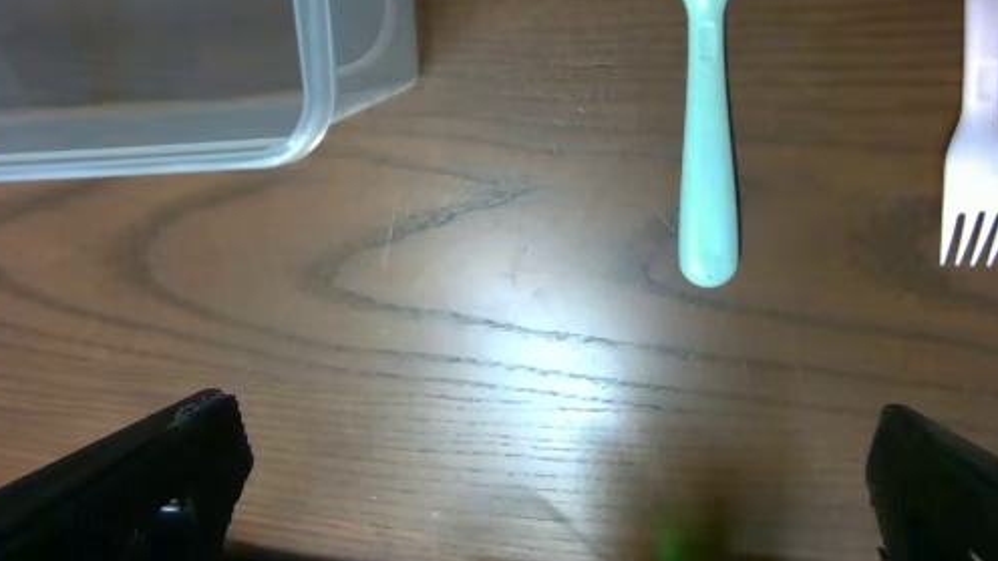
**If the gripper must move toward the fork @ (x=984, y=173), should it shift left or right in this view?**
right

**If the arm jogs its gripper a bit to the left in the camera image, does that move it away from or toward the fork @ (x=984, y=173)?**
away from

